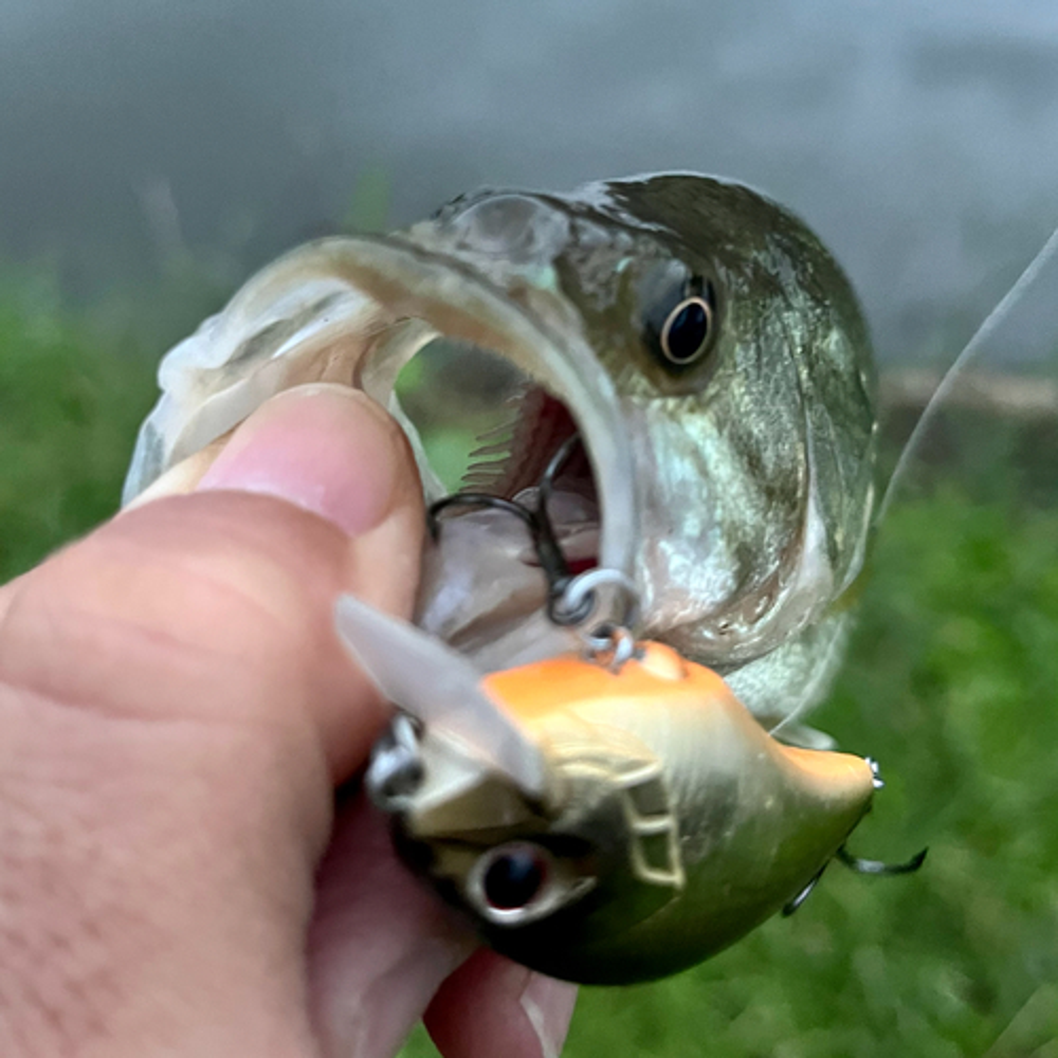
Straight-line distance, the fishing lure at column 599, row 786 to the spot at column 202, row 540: 4.4 centimetres.
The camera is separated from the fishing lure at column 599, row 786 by 13.3 centimetres.
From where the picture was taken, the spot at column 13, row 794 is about 13.8 centimetres away.
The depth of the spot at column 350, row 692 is 15.1 centimetres.
